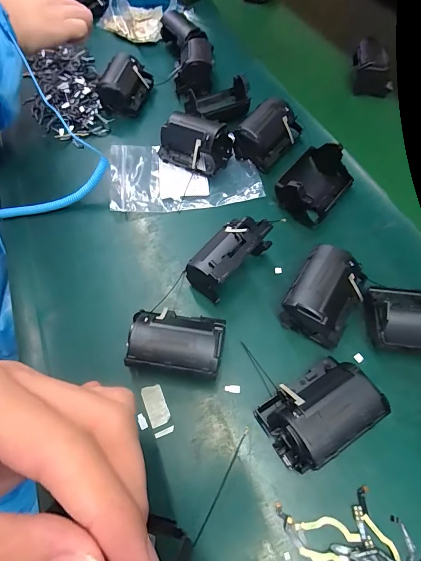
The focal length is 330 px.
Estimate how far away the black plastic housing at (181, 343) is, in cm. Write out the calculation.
Opposite edges: (128, 335), (222, 348)
Physical size ≈ 6.9 cm
Size in the image = √((222 − 128)² + (348 − 335)²) = 95 px
Distance from the camera = focal length × physical size / size in the image = 330 × 6.9 / 95 = 24.0 cm
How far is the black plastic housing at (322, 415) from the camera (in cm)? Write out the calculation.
Opposite edges: (273, 448), (366, 375)
Physical size ≈ 7.8 cm
Size in the image = √((366 − 273)² + (448 − 375)²) = 118 px
Distance from the camera = focal length × physical size / size in the image = 330 × 7.8 / 118 = 21.8 cm
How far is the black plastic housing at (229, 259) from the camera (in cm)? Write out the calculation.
Opposite edges: (265, 219), (197, 291)
Physical size ≈ 8.3 cm
Size in the image = √((265 − 197)² + (291 − 219)²) = 99 px
Distance from the camera = focal length × physical size / size in the image = 330 × 8.3 / 99 = 27.7 cm
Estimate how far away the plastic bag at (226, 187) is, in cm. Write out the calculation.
Opposite edges: (109, 178), (260, 178)
Physical size ≈ 16.1 cm
Size in the image = 260 − 109 = 151 px
Distance from the camera = focal length × physical size / size in the image = 330 × 16.1 / 151 = 35.2 cm
